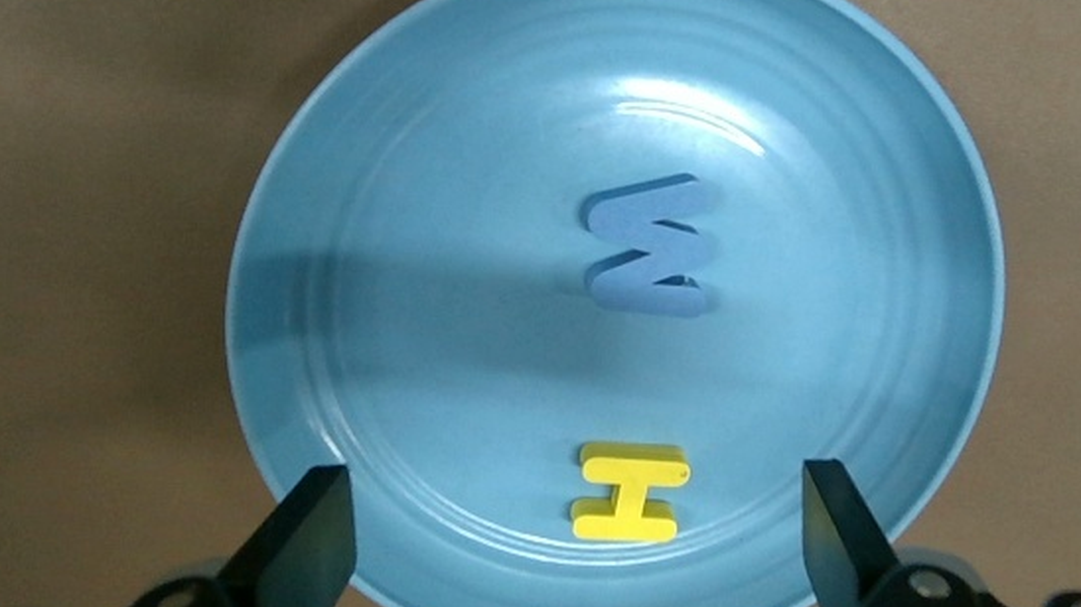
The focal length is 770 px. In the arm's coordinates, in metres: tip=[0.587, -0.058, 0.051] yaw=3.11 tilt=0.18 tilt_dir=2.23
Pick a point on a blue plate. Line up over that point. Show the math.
Blue plate: at (421, 339)
Spot straight below the gripper: (567, 362)
Error right in the picture ≈ -0.039 m
Error up in the picture ≈ 0.010 m
Picture right, in the arm's axes = (cos(yaw), sin(yaw)) = (cos(3.11), sin(3.11)) = (-1.000, 0.032)
Picture up, in the arm's axes = (-sin(yaw), cos(yaw)) = (-0.032, -1.000)
Move = error right × picture right + error up × picture up = -0.039 × (-1.000, 0.032) + 0.010 × (-0.032, -1.000) = (0.039, -0.011) m
Goal = tip + move = (0.587, -0.058) + (0.039, -0.011) = (0.626, -0.069) m
Distance to move = √(0.039² + (-0.011)²) = 0.041 m
Lined up to begin with (within 0.02 m)? 0.041 ≥ 0.02, so no
